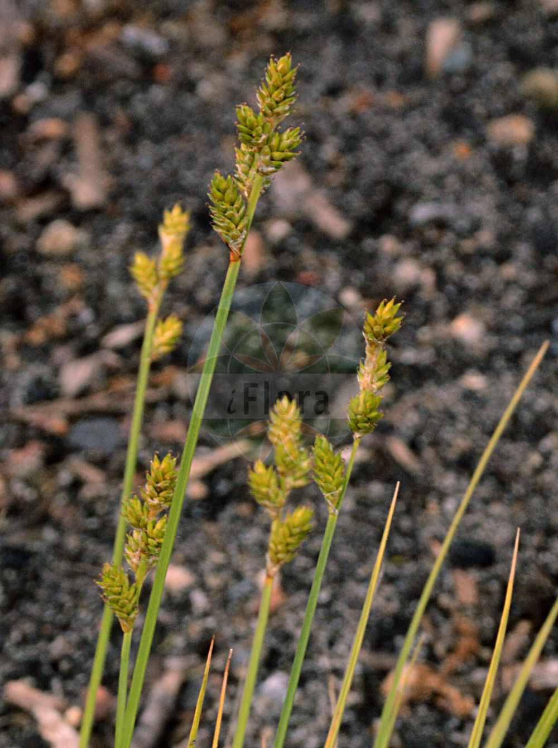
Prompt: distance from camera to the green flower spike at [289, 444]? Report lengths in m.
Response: Depth: 0.167 meters.

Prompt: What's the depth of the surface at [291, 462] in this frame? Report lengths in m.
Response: Maybe 0.166 meters.

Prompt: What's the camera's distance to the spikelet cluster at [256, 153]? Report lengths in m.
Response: I'd estimate 0.169 meters.

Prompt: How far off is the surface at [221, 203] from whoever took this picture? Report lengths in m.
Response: 0.169 meters from the camera.

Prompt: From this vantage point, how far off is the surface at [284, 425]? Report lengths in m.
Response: It's roughly 0.169 meters from the lens.

